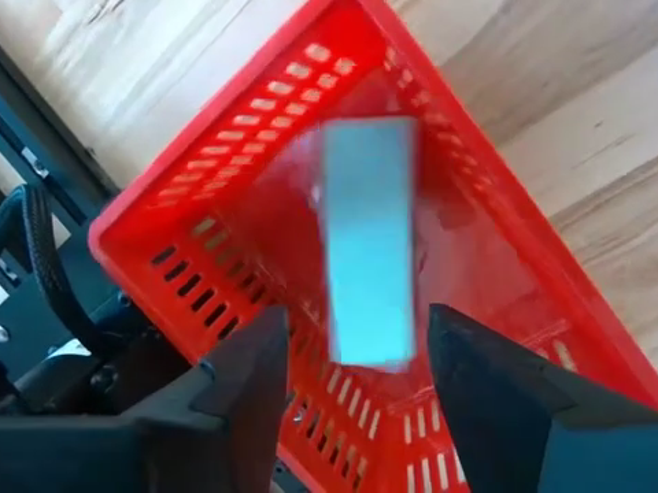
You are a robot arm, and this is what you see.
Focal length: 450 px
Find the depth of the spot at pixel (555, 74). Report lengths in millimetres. 148 millimetres
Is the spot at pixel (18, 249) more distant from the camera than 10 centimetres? Yep
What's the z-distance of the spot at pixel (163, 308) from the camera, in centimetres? 14.5 centimetres
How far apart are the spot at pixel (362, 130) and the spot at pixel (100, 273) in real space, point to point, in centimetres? 12.9 centimetres
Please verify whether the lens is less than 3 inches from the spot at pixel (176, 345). Nope
